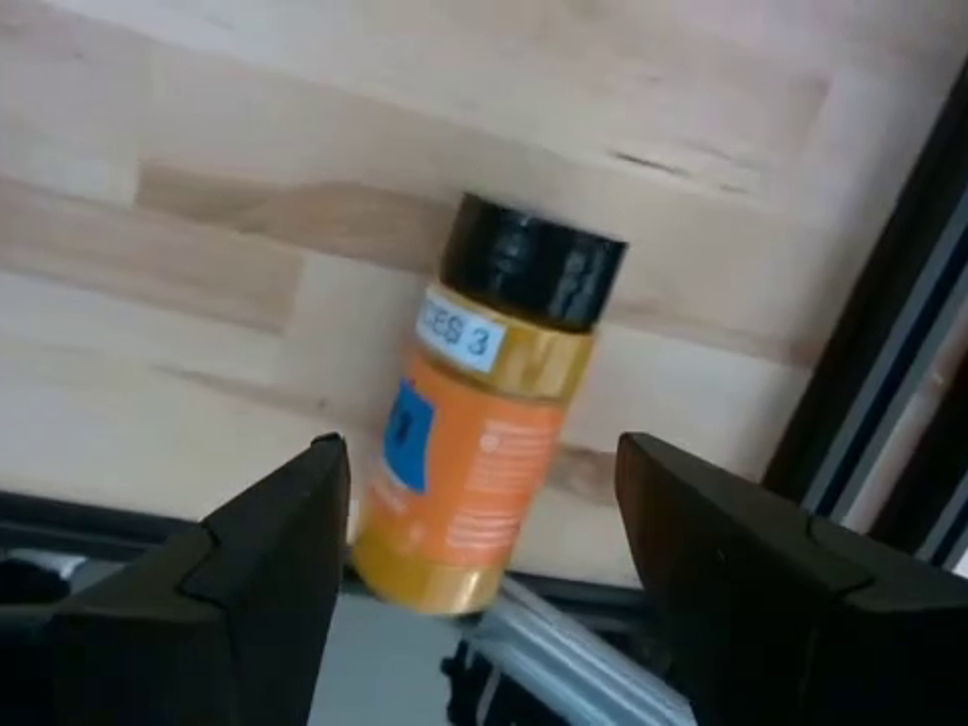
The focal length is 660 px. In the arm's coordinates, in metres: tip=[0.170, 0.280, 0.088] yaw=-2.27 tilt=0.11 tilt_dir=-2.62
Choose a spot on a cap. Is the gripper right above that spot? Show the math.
Cap: pixel (531, 265)
Going straight down, the gripper lands at: (455, 344)
Error right in the picture ≈ 0.018 m
Error up in the picture ≈ 0.020 m
Picture right, in the arm's axes = (cos(yaw), sin(yaw)) = (cos(-2.27), sin(-2.27)) = (-0.644, -0.765)
Picture up, in the arm's axes = (-sin(yaw), cos(yaw)) = (0.765, -0.644)
Move = error right * picture right + error up * picture up = 0.018 * (-0.644, -0.765) + 0.020 * (0.765, -0.644) = (0.004, -0.027) m
Goal = tip + move = (0.170, 0.280) + (0.004, -0.027) = (0.174, 0.253) m
Length of the move = sqrt(0.004^2 + (-0.027)^2) = 0.027 m
Lined up (within 0.02 m)? 0.027 >= 0.02, so no
